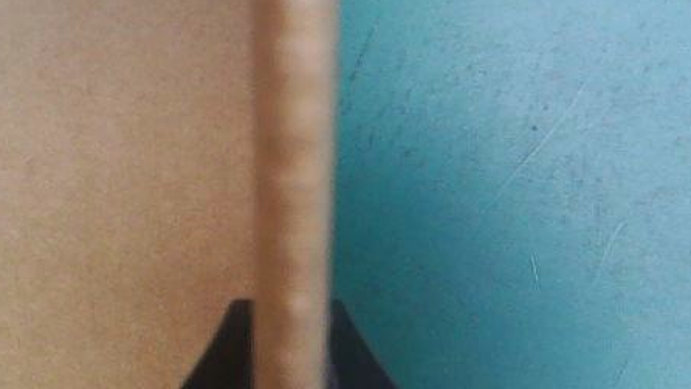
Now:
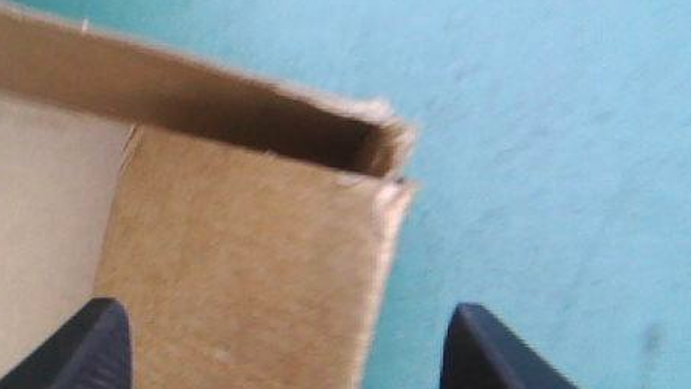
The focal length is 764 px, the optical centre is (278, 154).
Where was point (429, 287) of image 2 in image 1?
[589, 245]
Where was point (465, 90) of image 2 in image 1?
[653, 80]
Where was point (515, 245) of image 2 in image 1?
[677, 223]
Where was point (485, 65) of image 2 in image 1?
[676, 61]
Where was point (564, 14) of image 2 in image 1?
out of view
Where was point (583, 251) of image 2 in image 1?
out of view
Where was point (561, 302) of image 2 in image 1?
out of view
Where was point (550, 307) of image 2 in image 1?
out of view
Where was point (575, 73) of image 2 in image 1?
out of view
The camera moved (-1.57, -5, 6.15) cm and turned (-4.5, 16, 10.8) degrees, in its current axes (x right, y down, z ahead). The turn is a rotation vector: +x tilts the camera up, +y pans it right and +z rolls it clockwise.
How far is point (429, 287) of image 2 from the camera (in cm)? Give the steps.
Same point in image 1: (589, 245)
Lens distortion: small
Corrected for the turn = (589, 245) rotated by (4.5, -16, -10.8) degrees = (366, 144)
Parallax in y = 144 - 287 = -143 px
Pixels from centre = 144 - 154 = -10 px
Depth = (focal length · move down - pixels from centre · move ahead) / parallax = (764 · (-5) - (-10) · 6.15) / (-143) = (-3820 - (-61.5)) / (-143) = -3758.5 / (-143) = 26.3 cm
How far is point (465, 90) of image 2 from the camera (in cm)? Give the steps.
Same point in image 1: (653, 80)
Lens distortion: small
Corrected for the turn = (653, 80) rotated by (4.5, -16, -10.8) degrees = (395, -17)
Parallax in y = -17 - 90 = -107 px
Pixels from centre = -17 - 154 = -171 px
Depth = (focal length · move down - pixels from centre · move ahead) / parallax = (764 · (-5) - (-171) · 6.15) / (-107) = (-3820 - (-1051.65)) / (-107) = -2768.35 / (-107) = 25.9 cm
